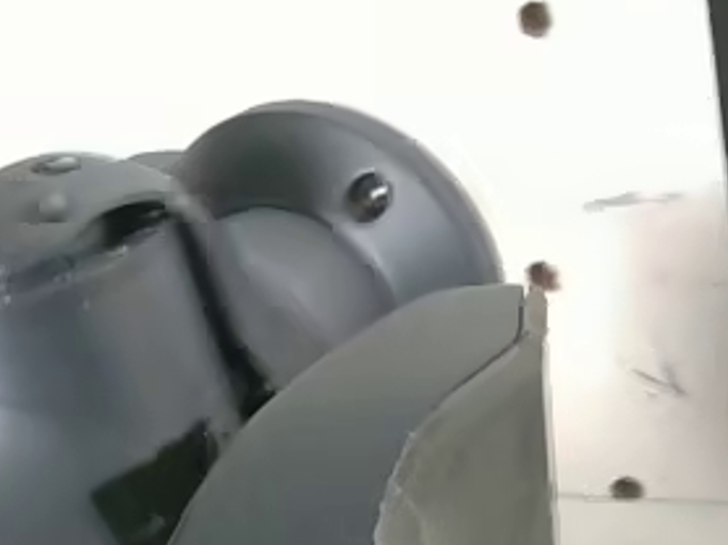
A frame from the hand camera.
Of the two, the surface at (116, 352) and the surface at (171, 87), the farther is the surface at (171, 87).
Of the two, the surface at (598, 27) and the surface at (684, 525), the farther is the surface at (684, 525).
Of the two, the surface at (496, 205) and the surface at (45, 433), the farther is the surface at (496, 205).
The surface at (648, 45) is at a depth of 23.5 centimetres.
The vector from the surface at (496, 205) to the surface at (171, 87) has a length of 9.8 centimetres.
